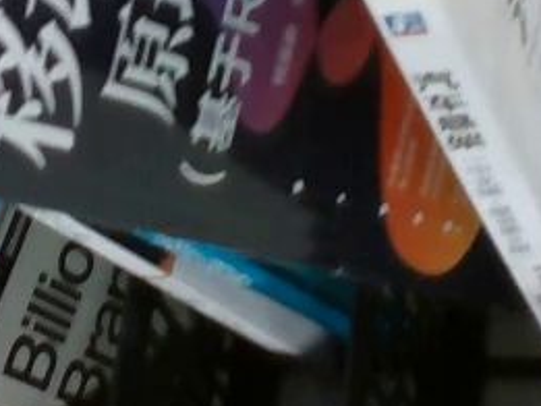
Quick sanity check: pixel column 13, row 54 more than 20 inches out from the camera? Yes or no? No
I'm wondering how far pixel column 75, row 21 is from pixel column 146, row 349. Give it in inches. 7.7
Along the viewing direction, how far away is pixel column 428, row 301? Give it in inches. 17.3
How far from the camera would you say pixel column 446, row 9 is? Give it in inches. 9.0
